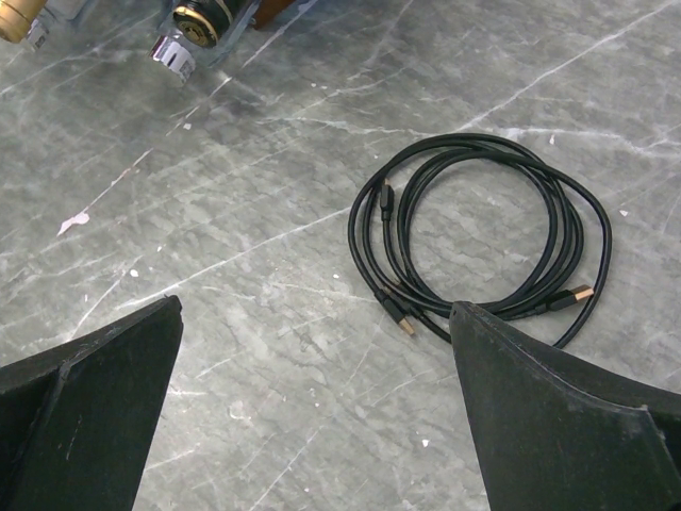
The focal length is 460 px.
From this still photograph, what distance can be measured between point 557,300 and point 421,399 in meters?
0.115

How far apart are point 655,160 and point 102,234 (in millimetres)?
455

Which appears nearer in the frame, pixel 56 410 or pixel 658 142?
pixel 56 410

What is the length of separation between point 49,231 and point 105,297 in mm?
92

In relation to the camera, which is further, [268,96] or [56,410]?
[268,96]

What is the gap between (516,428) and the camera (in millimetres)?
96

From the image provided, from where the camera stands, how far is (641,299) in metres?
0.324

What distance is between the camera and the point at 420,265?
0.352 metres

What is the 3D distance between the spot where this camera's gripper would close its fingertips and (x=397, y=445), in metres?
0.208

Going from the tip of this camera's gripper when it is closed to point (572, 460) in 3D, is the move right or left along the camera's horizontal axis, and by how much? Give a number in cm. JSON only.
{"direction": "right", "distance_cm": 4.6}

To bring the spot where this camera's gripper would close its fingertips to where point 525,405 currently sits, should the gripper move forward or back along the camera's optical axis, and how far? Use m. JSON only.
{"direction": "back", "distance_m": 0.057}

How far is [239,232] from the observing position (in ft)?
1.253

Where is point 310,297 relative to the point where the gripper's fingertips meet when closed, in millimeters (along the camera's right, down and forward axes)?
(-15, 14, 208)

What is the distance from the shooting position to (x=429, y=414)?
32.1 centimetres

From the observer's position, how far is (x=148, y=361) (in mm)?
122

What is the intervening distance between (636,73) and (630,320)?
0.668 feet

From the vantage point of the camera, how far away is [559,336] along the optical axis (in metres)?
0.323

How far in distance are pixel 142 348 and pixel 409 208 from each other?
0.272 metres

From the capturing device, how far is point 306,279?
0.362 metres

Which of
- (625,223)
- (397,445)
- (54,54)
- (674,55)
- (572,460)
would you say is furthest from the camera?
(54,54)

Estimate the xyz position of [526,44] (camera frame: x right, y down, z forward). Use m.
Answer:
(0.160, -0.182, 0.398)

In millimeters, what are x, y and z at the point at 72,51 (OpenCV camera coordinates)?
(-280, -213, 471)

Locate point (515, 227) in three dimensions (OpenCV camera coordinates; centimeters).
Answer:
(13.2, -2.1, 35.1)

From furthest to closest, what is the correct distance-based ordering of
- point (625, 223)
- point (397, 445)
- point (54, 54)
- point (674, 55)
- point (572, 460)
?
point (54, 54) > point (674, 55) > point (625, 223) > point (397, 445) > point (572, 460)

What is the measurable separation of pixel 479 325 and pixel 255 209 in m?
0.292

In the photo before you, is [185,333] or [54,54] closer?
[185,333]

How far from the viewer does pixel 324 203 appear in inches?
14.92
